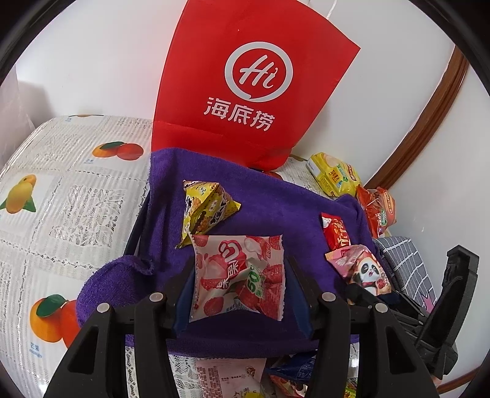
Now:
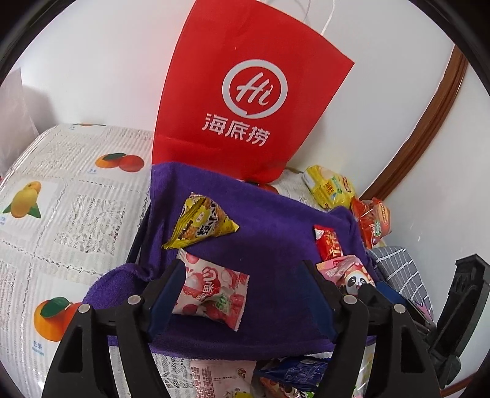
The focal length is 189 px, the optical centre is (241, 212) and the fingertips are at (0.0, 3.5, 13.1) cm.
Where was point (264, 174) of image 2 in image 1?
[268, 160]
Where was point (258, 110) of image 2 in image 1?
[262, 93]
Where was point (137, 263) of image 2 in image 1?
[135, 255]
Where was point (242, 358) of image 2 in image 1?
[251, 356]
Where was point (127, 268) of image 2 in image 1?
[125, 261]
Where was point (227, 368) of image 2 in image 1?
[236, 367]
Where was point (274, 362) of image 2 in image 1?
[283, 359]
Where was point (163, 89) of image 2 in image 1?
[162, 74]
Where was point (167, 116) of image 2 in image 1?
[166, 102]
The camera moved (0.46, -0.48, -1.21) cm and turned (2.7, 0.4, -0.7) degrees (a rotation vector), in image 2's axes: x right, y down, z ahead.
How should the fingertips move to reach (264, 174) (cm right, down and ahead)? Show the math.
In image 1: (268, 160)
Lens distortion: small
With the camera's turn undone = (268, 160) rotated by (-2.7, -0.4, 0.7) degrees = (267, 170)
Disparity in y = 170 − 174 = -4 px, too small to triangulate
Depth ≈ 31.8 cm
Right of the camera ≈ 4.0 cm
Down from the camera ≈ -6.6 cm
From the fingertips = (right, down, depth) − fingertips = (4.0, -6.6, 31.8) − (0.0, 3.5, 13.1) = (4.0, -10.1, 18.7) cm
Would closing now pinch that exact spot? no
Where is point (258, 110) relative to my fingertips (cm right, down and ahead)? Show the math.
In image 1: (262, 93)
Lens distortion: too large to triangulate
Depth ≈ 22.2 cm
Right of the camera ≈ 2.2 cm
Down from the camera ≈ -13.5 cm
From the fingertips = (right, down, depth) − fingertips = (2.2, -13.5, 22.2) − (0.0, 3.5, 13.1) = (2.2, -17.0, 9.1) cm
Would closing now pinch that exact spot? no
